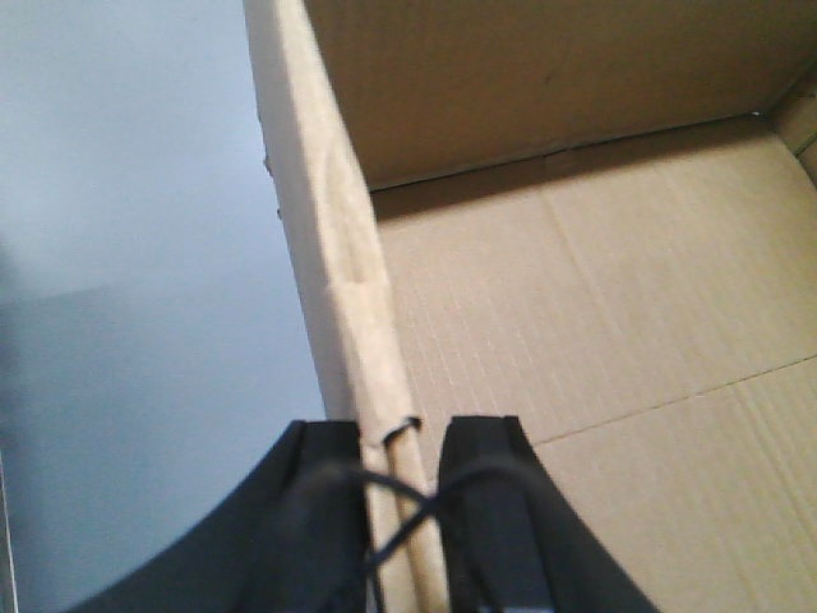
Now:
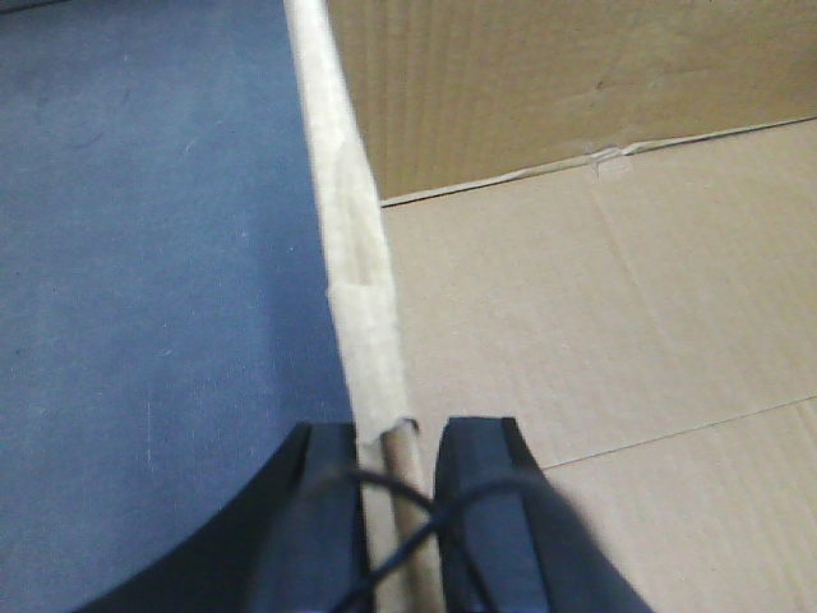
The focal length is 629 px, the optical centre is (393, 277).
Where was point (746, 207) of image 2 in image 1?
[681, 202]
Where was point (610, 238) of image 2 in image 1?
[558, 233]
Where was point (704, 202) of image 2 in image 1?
[643, 198]
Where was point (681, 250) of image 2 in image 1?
[623, 245]
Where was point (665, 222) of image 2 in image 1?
[608, 218]
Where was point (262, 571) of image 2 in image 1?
on the gripper
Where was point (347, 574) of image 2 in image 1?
on the gripper
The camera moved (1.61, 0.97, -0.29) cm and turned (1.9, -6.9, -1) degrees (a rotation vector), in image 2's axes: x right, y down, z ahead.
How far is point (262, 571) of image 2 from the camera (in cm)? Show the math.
Match in image 1: it moves with the camera, so can't triangulate
Depth by eye: about 6.6 cm
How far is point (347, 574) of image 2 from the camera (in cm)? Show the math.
Match in image 1: it moves with the camera, so can't triangulate
Depth by eye: about 7.3 cm
